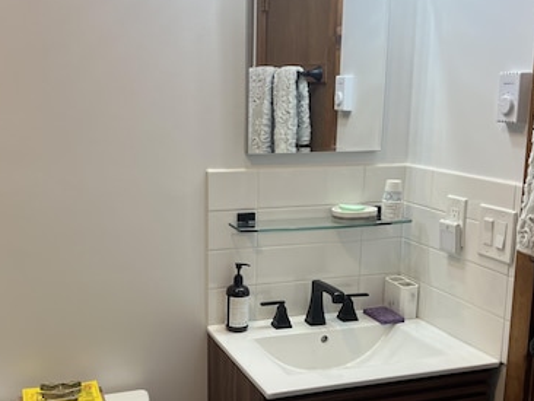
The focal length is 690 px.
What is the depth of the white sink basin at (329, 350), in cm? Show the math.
Edge pixels: (257, 343), (386, 331)
Real span ≈ 37.3 cm
Span in pixels = √((386 − 257)² + (343 − 331)²) = 130 px
Depth = focal length × real span ÷ span in pixels = 690 × 37.3 ÷ 130 = 198.0 cm
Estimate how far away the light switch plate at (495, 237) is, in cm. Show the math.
Edge pixels: (498, 207), (495, 260)
Real span ≈ 13.3 cm
Span in pixels = √((498 − 495)² + (260 − 207)²) = 53 px
Depth = focal length × real span ÷ span in pixels = 690 × 13.3 ÷ 53 = 173.2 cm
